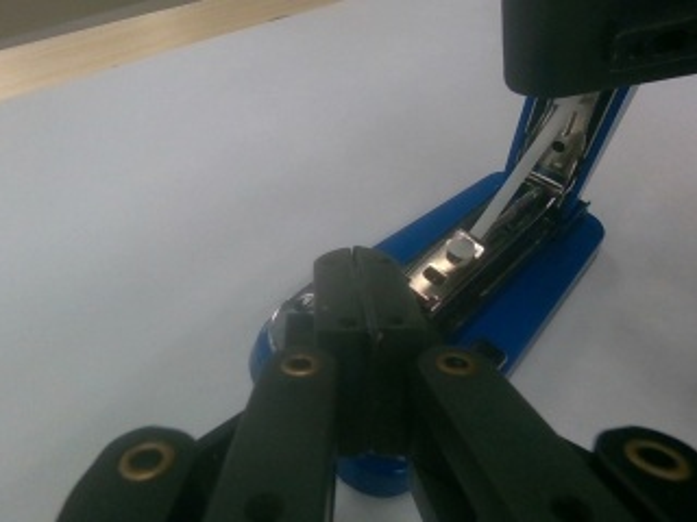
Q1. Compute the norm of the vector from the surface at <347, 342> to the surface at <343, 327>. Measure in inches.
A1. 0.1 in.

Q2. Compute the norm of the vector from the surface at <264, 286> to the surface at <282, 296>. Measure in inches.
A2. 0.3 in.

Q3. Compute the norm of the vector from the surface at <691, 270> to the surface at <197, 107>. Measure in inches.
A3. 8.5 in.

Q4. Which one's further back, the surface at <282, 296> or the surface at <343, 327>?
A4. The surface at <282, 296>.

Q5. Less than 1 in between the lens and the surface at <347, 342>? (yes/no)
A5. No.

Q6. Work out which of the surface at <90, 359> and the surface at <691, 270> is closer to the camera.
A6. The surface at <90, 359>.

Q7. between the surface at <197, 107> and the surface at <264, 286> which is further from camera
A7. The surface at <197, 107>.

